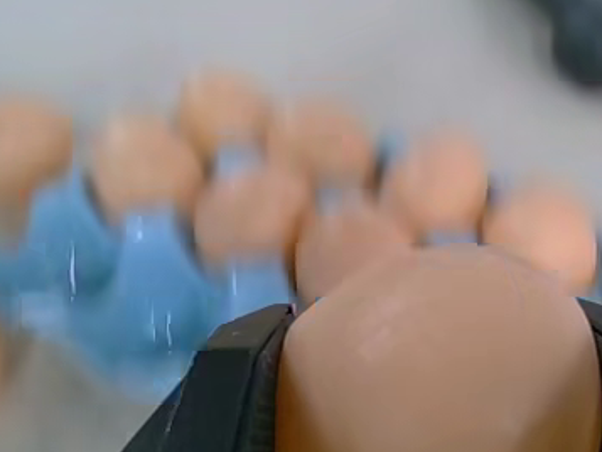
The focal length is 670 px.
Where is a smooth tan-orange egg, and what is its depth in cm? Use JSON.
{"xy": [144, 164], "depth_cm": 24.1}
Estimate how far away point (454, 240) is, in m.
0.244
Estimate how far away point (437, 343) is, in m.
0.079
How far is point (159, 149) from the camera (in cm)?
24.6
